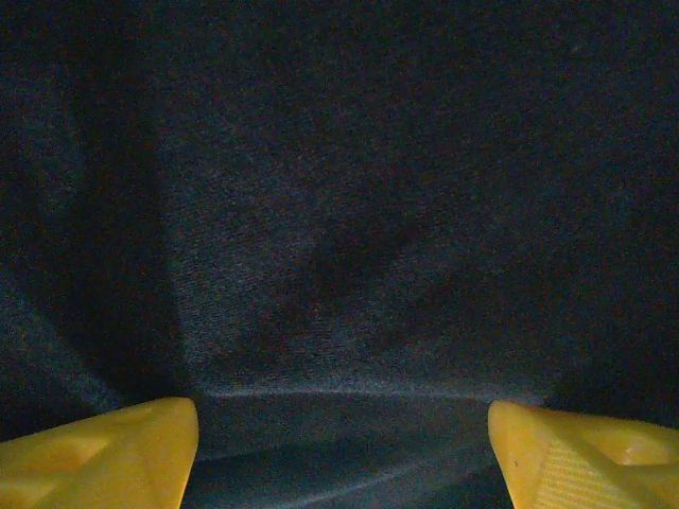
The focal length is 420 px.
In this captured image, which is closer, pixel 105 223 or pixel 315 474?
pixel 105 223

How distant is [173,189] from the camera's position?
64mm

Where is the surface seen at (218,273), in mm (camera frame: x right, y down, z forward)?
(-21, 3, 70)

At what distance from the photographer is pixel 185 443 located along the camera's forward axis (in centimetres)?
8.7

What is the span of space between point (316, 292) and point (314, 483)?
0.053m

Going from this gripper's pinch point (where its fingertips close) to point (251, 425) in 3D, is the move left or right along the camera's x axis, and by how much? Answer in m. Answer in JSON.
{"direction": "left", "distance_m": 0.020}

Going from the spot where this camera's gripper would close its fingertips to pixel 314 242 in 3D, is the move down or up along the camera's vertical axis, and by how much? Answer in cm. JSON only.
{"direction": "up", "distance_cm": 3.7}

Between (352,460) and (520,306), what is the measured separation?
0.170ft

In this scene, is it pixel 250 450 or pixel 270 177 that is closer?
pixel 270 177

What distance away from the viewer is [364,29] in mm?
54

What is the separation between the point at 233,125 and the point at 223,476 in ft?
0.258

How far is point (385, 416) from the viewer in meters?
0.086

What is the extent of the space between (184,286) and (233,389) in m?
0.024

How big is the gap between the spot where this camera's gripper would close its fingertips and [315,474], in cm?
1.7

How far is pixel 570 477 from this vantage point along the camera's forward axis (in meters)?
0.064

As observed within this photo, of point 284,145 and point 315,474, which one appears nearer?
point 284,145

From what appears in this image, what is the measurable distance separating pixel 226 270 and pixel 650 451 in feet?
0.249

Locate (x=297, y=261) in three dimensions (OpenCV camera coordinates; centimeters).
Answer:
(-0.7, 0.1, 7.0)

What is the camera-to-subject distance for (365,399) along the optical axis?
0.275 feet

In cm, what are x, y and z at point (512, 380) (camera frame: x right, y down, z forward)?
(3.5, 2.5, 8.3)

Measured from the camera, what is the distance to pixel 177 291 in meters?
0.071

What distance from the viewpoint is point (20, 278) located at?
0.212 feet

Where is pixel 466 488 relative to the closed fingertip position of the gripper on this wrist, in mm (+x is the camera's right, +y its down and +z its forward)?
(30, 22, 7)

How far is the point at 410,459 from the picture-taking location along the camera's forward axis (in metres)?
0.094

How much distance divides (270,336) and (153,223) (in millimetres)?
28
